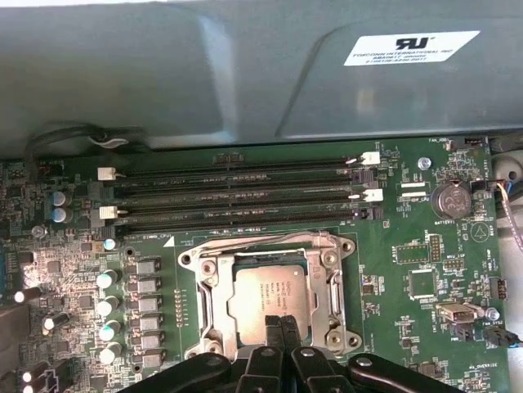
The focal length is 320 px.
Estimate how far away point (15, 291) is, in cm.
18.0
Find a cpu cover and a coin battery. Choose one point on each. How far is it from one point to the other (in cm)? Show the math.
Cpu cover: at (329, 283), depth ~ 18.5 cm
Coin battery: at (449, 200), depth ~ 19.1 cm
Difference in the image plane ~ 8.7 cm
Depth difference = 19.1 - 18.5 = 0.6 cm
Total distance = sqrt(difference in the image plane**2 + depth difference**2) = sqrt(8.7**2 + 0.6**2) = 8.7 cm
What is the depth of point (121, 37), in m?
0.08
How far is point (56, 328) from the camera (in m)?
0.18
